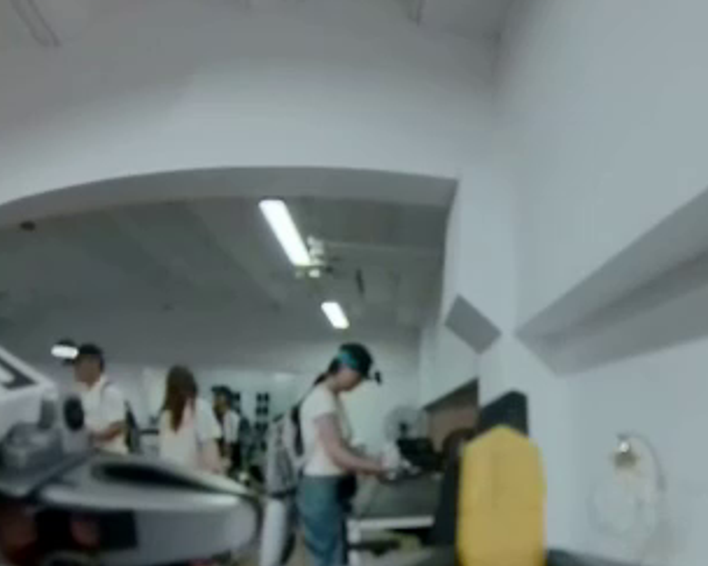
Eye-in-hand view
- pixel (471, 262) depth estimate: 45.6 inches.
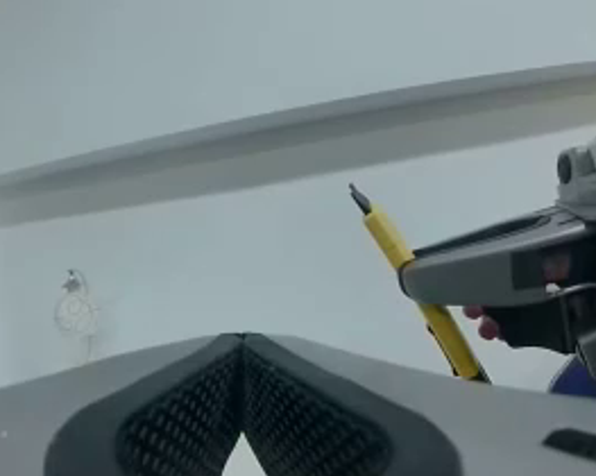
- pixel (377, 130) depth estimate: 36.5 inches.
